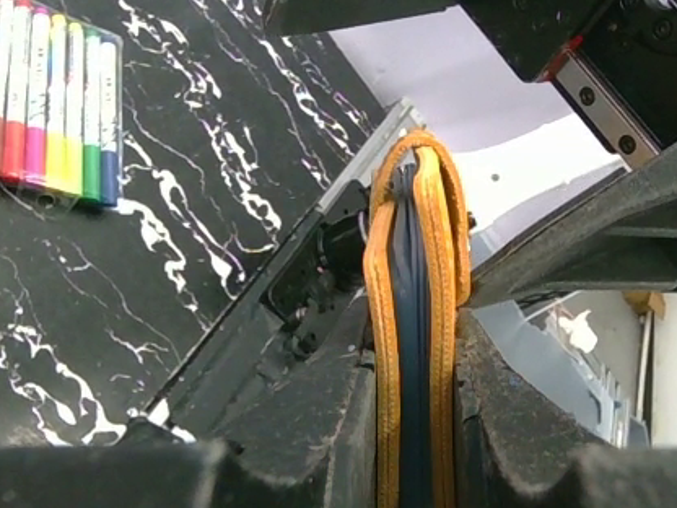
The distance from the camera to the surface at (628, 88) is 204 millimetres.
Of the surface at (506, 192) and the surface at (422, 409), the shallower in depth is the surface at (422, 409).
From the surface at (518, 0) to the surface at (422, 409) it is 149 millimetres.
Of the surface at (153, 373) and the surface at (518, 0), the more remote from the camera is the surface at (153, 373).
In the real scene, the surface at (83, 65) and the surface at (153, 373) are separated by 222 millimetres, point to point.
